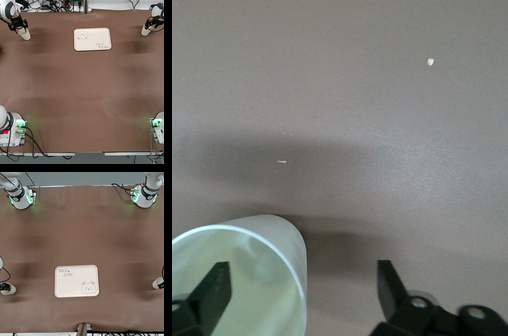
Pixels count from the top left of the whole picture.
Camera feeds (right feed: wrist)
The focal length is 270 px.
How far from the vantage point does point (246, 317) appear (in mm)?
162

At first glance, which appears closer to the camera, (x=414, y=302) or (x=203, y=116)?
(x=414, y=302)

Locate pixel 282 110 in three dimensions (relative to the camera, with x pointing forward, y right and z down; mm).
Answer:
(194, -42, -42)

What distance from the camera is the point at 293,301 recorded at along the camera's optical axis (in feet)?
0.59

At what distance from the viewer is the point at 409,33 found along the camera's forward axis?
0.19 m

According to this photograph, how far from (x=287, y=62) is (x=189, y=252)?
140 millimetres

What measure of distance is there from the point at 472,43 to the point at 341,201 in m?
0.14

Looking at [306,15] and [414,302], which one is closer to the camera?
[414,302]

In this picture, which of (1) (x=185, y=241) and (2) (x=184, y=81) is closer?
(1) (x=185, y=241)

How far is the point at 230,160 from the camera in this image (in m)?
0.20

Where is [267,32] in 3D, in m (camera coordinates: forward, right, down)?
(0.193, -0.053, -0.099)

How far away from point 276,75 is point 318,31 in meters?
0.04

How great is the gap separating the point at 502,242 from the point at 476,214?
2.6cm

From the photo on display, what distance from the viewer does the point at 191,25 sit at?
0.634 ft

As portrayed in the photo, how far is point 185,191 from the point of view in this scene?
195mm

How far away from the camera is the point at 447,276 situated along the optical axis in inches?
7.71

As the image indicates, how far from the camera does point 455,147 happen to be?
194 millimetres
